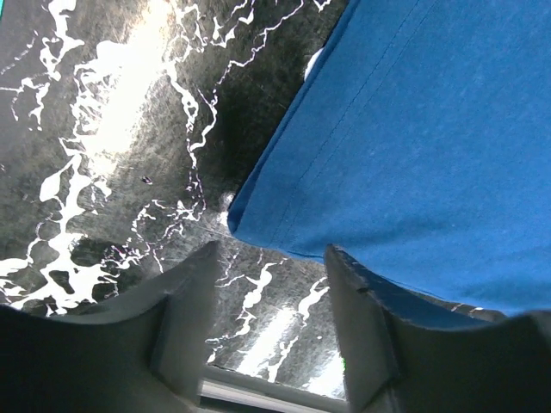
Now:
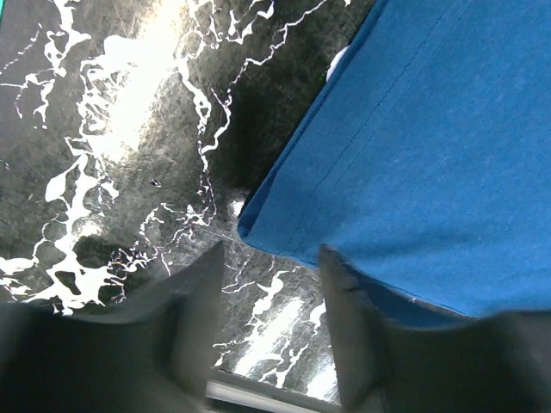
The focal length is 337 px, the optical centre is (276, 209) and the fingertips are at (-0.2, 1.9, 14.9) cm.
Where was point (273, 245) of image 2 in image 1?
[261, 237]
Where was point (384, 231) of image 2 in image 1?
[364, 221]
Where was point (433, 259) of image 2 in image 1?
[412, 246]
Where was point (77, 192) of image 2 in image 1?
[70, 191]
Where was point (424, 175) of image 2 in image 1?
[399, 166]
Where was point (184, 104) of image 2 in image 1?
[173, 104]
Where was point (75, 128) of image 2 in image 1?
[69, 129]
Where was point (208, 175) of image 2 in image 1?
[197, 172]
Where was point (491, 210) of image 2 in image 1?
[462, 198]
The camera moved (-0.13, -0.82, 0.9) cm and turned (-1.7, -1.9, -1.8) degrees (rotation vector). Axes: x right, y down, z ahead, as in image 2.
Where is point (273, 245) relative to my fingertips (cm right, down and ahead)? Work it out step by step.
In image 1: (261, 237)
Lens distortion: small
With the camera's turn undone = (261, 237) rotated by (1.7, 1.9, 1.8) degrees = (271, 227)
Shift in y = 227 - 245 = -18 px
Pixels from centre = 227 - 209 = 18 px
Depth = (focal length * move down - pixels from centre * move ahead) / shift = (337 * (-0.82) - 18 * 0.9) / (-18) = (-276.34 - 16.2) / (-18) = -292.54 / (-18) = 16.3 cm
Right of the camera = (x - centre x) * depth / focal length = (273 - 276) * 16.3 / 337 = -0.1 cm
Down from the camera = (y - centre y) * depth / focal length = (245 - 209) * 16.3 / 337 = 1.7 cm
From the fingertips = (right, down, depth) - fingertips = (-0.1, 1.7, 16.3) - (-0.2, 1.9, 14.9) = (0.1, -0.2, 1.4) cm
Between the fingers? maybe
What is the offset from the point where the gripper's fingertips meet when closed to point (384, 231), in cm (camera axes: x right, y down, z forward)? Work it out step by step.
In image 1: (364, 221)
Lens distortion: small
With the camera's turn undone = (364, 221) rotated by (1.7, 1.9, 1.8) degrees = (376, 214)
Shift in y = 214 - 231 = -17 px
Pixels from centre = 214 - 209 = 5 px
Depth = (focal length * move down - pixels from centre * move ahead) / shift = (337 * (-0.82) - 5 * 0.9) / (-17) = (-276.34 - 4.5) / (-17) = -280.84 / (-17) = 16.5 cm
Right of the camera = (x - centre x) * depth / focal length = (384 - 276) * 16.5 / 337 = 5.3 cm
Down from the camera = (y - centre y) * depth / focal length = (231 - 209) * 16.5 / 337 = 1.1 cm
From the fingertips = (right, down, depth) - fingertips = (5.3, 1.1, 16.5) - (-0.2, 1.9, 14.9) = (5.5, -0.8, 1.6) cm
Between the fingers? no
